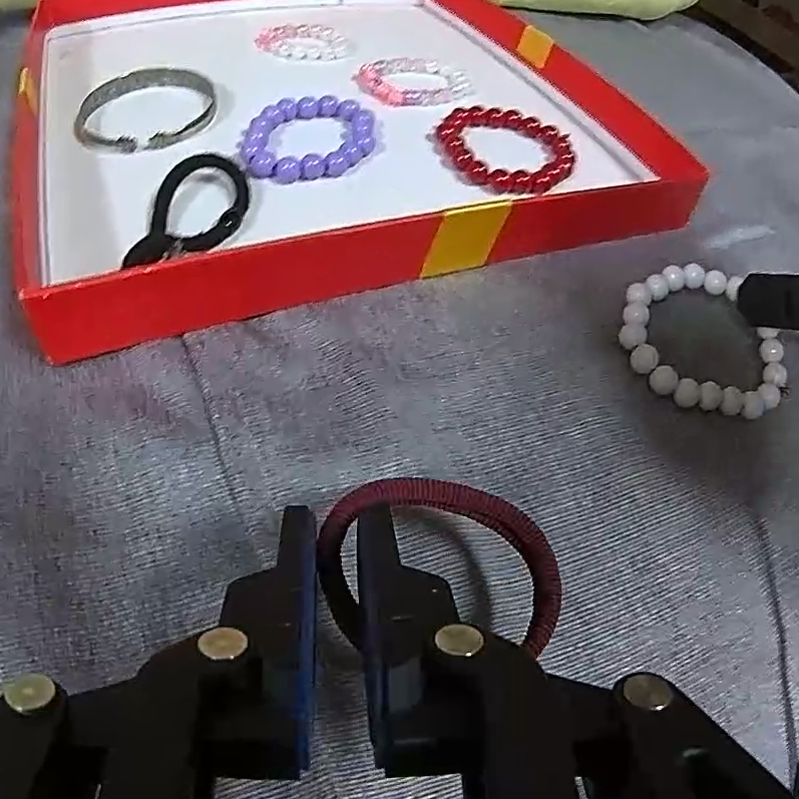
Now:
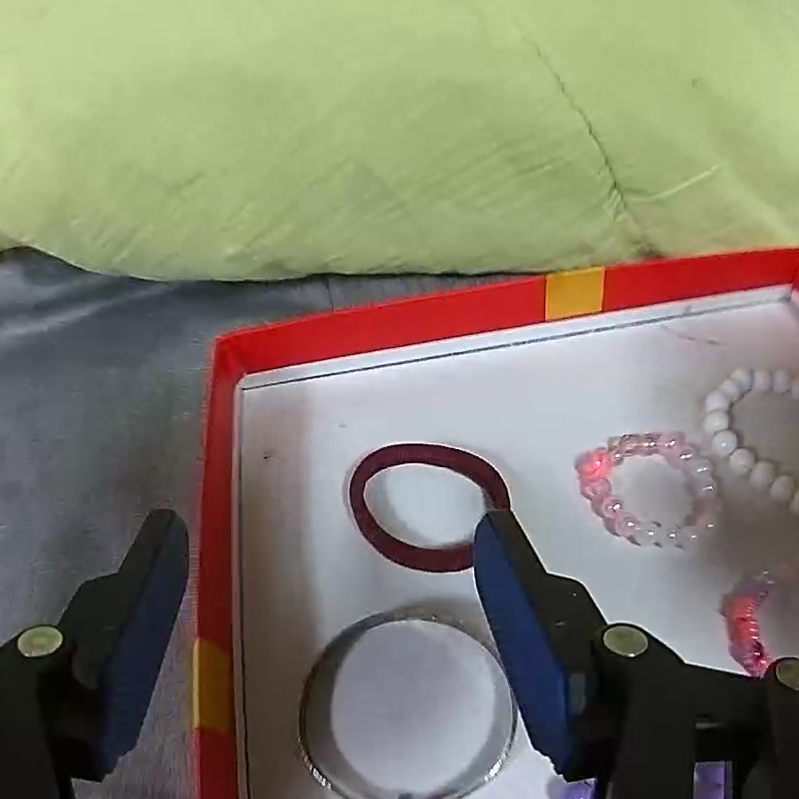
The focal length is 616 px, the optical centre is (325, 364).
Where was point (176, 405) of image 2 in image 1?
[3, 58]
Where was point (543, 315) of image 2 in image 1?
out of view
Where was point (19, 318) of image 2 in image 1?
out of view
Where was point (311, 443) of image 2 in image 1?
[91, 47]
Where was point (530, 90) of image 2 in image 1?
out of view
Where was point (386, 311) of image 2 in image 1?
out of view
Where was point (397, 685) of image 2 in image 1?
[142, 109]
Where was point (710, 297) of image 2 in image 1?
out of view
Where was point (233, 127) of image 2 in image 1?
out of view
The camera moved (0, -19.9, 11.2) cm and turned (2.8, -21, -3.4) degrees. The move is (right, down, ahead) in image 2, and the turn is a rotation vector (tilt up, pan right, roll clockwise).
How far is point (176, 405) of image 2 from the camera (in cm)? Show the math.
Match in image 1: (3, 58)
Lens distortion: too large to triangulate
Estimated depth: about 25.7 cm
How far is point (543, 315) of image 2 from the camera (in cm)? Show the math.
Match in image 1: out of view, so can't triangulate
Estimated depth: about 23.3 cm
